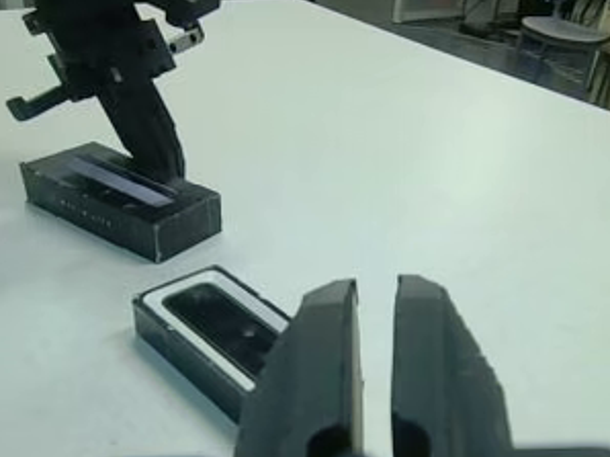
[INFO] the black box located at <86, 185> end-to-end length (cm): 12
